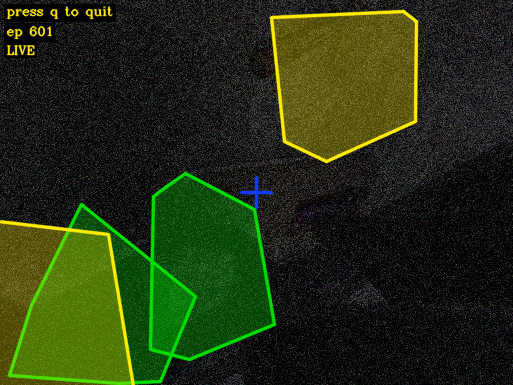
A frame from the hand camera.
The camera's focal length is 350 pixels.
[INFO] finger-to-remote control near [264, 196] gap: 1.2 inches.
